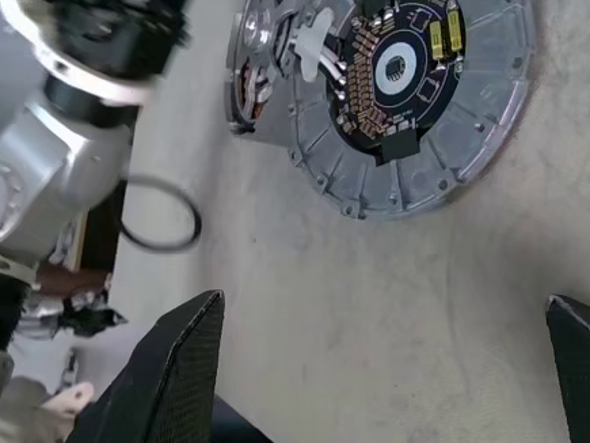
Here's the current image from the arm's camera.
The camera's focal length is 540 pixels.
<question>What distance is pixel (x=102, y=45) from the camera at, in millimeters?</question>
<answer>~248 millimeters</answer>
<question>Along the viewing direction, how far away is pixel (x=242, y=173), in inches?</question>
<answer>~12.3 inches</answer>
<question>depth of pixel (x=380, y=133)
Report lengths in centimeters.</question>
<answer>~16.7 centimeters</answer>
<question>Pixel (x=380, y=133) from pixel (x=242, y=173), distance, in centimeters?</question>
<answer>~15.7 centimeters</answer>
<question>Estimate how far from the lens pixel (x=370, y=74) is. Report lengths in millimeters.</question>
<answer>~172 millimeters</answer>
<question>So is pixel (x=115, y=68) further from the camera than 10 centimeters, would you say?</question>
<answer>yes</answer>
